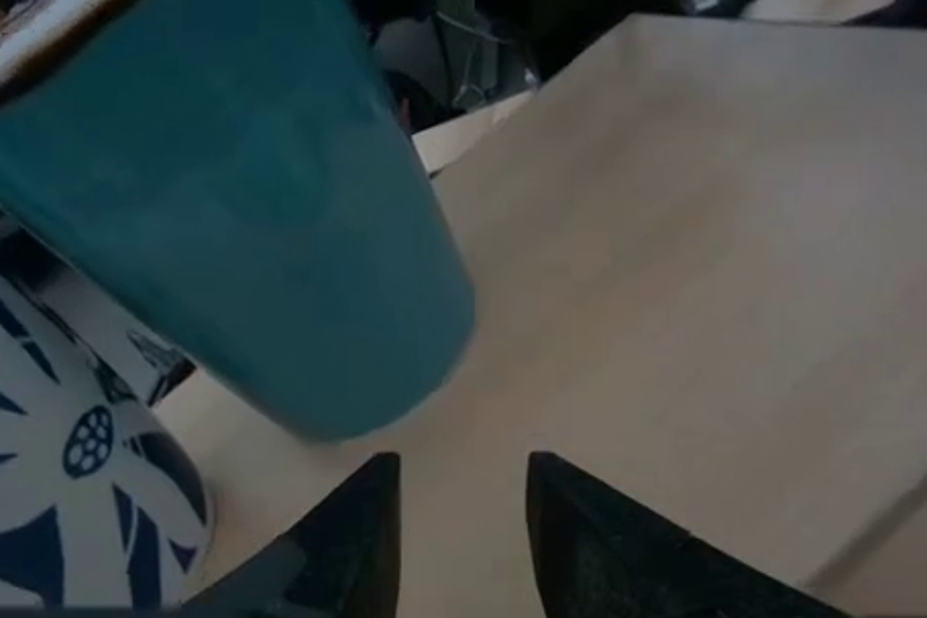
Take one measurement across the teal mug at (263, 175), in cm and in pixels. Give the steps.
Actual size ≈ 7.8 cm
Opposite edges: (144, 321), (368, 48)
Apparent size = sqrt((368 - 144)^2 + (321 - 48)^2) = 353 px
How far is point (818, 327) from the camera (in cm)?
14.2
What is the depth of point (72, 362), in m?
0.154
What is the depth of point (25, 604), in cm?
14.8
